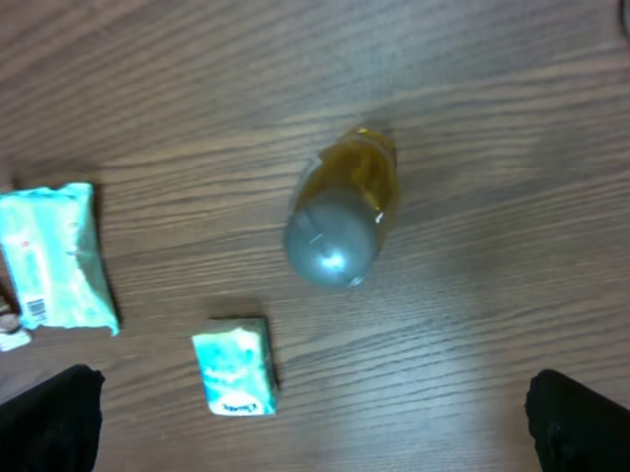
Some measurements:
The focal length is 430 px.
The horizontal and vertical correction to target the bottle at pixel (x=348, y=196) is 1 centimetre right and 2 centimetres up.
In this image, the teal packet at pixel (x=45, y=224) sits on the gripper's left.
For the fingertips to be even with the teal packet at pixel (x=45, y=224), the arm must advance 21 centimetres.
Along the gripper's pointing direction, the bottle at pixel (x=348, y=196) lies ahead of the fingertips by 6 centimetres.
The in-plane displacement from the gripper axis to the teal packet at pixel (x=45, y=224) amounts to 20 centimetres left and 5 centimetres down.
